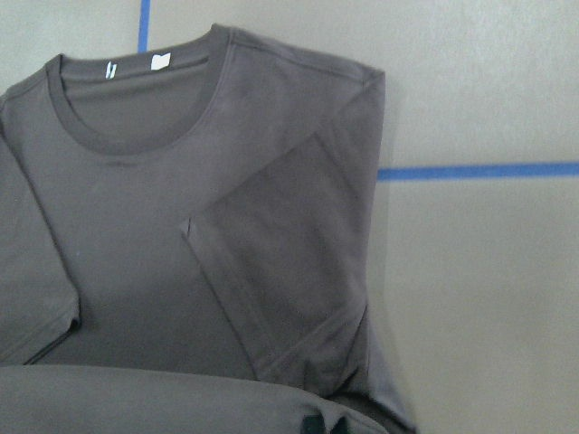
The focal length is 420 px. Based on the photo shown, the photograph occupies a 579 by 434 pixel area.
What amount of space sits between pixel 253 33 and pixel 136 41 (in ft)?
0.393

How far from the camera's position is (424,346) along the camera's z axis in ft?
0.966

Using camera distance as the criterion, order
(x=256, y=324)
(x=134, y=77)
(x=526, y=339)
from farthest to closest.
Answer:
(x=134, y=77) → (x=256, y=324) → (x=526, y=339)

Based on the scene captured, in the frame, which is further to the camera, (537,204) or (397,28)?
(397,28)

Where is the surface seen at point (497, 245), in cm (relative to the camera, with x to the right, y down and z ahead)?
(14.4, 2.1, 29.1)

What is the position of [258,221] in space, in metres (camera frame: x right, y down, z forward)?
(-0.026, 0.005, 0.337)

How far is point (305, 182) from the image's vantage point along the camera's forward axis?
328 mm

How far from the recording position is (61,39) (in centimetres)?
42.0

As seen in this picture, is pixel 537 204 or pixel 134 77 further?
pixel 134 77

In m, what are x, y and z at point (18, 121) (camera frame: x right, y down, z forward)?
(-0.274, -0.095, 0.419)

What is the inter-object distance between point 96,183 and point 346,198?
0.757 feet

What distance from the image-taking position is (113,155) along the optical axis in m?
0.383

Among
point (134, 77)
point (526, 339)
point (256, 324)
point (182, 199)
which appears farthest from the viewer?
point (134, 77)

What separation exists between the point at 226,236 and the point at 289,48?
16.5 cm

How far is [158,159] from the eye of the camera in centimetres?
37.0

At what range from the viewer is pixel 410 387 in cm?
29.3

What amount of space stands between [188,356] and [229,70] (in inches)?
9.57

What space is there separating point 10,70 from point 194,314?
32.8cm

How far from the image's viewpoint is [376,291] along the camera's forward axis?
0.308 meters

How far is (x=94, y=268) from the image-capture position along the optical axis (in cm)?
37.3

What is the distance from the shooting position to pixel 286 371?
1.036 feet

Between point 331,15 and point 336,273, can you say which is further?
point 331,15

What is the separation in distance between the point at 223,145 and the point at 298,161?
0.070 meters
